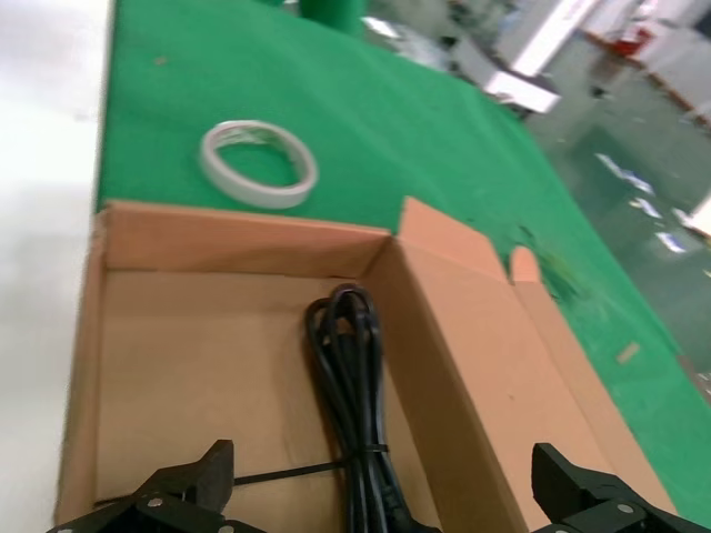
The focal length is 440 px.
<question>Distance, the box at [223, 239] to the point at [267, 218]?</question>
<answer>29 millimetres</answer>
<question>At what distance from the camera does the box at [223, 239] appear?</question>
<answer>259 millimetres</answer>
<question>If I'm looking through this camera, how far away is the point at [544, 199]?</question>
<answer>591 millimetres</answer>
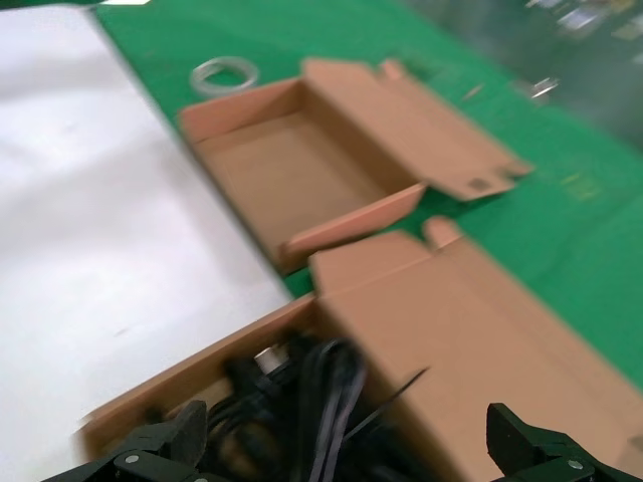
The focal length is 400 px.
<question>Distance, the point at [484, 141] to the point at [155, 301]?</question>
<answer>498 millimetres</answer>
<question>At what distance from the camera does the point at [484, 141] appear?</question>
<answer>584 millimetres</answer>
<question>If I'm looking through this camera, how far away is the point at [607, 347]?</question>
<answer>392 millimetres</answer>
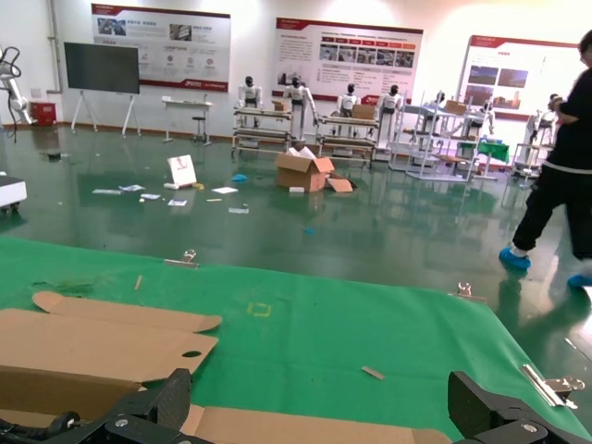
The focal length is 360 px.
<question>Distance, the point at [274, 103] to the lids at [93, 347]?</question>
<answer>5845 millimetres</answer>
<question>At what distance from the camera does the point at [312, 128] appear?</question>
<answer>6068 millimetres</answer>
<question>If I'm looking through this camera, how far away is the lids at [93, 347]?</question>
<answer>457 millimetres</answer>
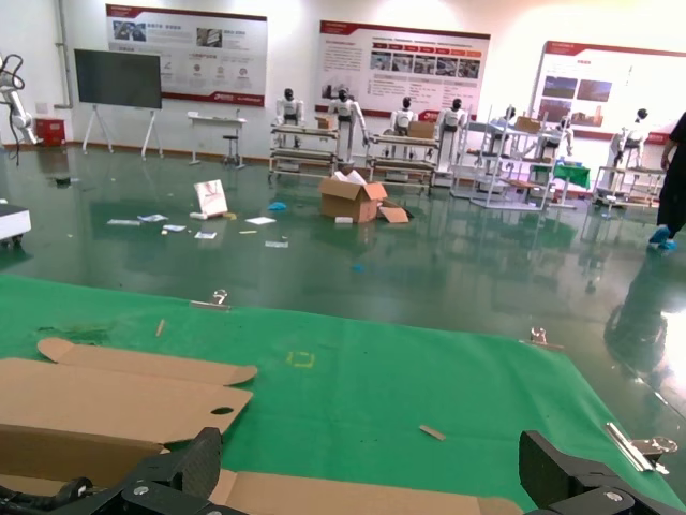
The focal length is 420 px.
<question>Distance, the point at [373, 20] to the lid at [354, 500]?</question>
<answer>5970 millimetres</answer>
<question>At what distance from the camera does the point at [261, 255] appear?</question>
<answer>3246 millimetres</answer>
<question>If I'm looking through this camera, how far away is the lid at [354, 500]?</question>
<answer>397 millimetres</answer>
